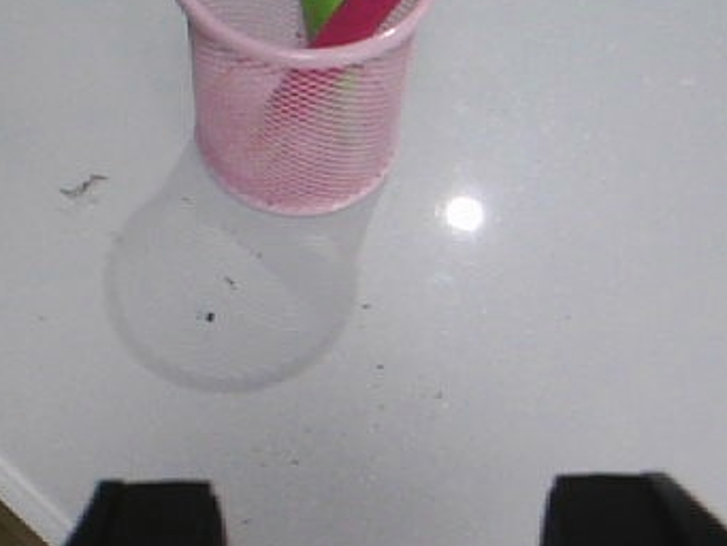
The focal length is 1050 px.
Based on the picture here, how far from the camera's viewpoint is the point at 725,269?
0.410 m

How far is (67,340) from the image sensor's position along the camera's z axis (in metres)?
0.375

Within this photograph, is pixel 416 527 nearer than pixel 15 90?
Yes

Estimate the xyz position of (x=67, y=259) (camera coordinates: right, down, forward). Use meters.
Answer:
(-0.110, -0.005, 0.390)

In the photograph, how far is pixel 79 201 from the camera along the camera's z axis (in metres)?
0.402

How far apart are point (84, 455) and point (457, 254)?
155mm

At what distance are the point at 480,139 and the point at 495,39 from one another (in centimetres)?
5.4

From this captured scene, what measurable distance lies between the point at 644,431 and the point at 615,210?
0.093m

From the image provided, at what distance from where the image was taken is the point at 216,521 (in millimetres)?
110

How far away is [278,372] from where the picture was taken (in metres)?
0.375

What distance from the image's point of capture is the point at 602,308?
398 mm

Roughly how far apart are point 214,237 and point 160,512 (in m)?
0.296

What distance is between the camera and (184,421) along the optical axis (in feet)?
1.193

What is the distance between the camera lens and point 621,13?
1.539 ft

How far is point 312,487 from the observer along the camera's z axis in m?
0.356

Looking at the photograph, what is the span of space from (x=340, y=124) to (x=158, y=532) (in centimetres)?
26.6

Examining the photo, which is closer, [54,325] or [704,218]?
[54,325]

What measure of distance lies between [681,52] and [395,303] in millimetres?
180

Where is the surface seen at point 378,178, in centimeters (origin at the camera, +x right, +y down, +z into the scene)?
(0.6, -3.7, 41.0)

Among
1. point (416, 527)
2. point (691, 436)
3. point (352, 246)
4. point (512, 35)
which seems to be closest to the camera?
point (416, 527)

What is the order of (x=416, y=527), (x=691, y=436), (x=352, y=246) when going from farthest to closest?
(x=352, y=246)
(x=691, y=436)
(x=416, y=527)

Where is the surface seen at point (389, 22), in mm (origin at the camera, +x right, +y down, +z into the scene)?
(9, -87, 365)

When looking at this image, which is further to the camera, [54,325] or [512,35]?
[512,35]
